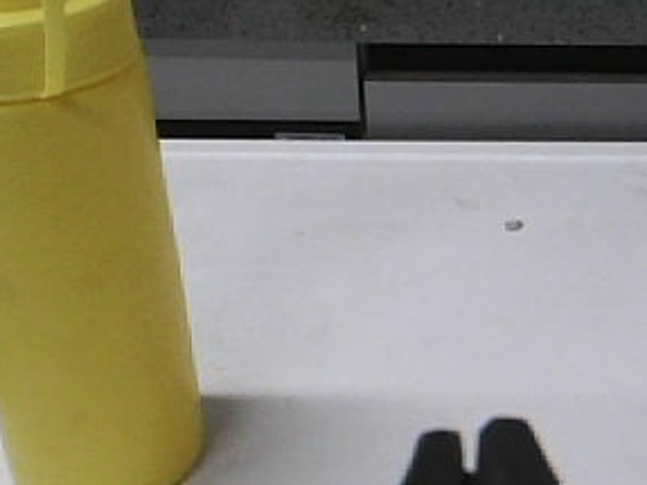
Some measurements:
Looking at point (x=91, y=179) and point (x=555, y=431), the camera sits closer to point (x=91, y=179).
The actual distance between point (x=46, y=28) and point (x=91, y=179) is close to 4.4 centimetres.
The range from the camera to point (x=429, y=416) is 39.5 centimetres.
